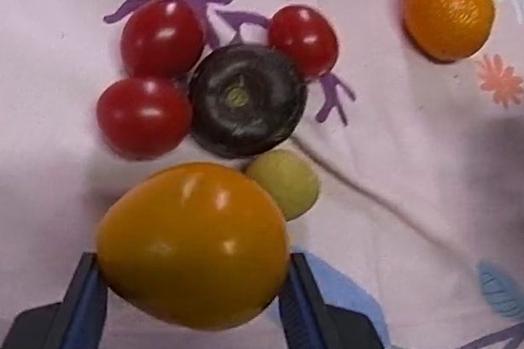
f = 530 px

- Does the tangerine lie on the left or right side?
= right
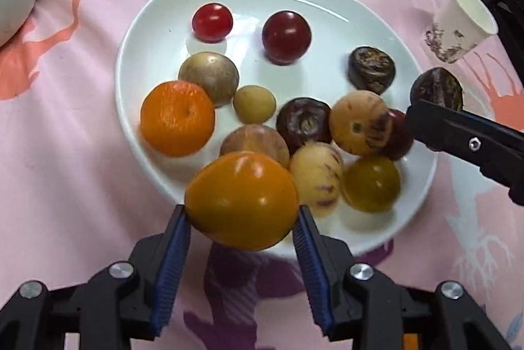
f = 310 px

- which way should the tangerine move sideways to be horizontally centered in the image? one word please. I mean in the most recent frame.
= right
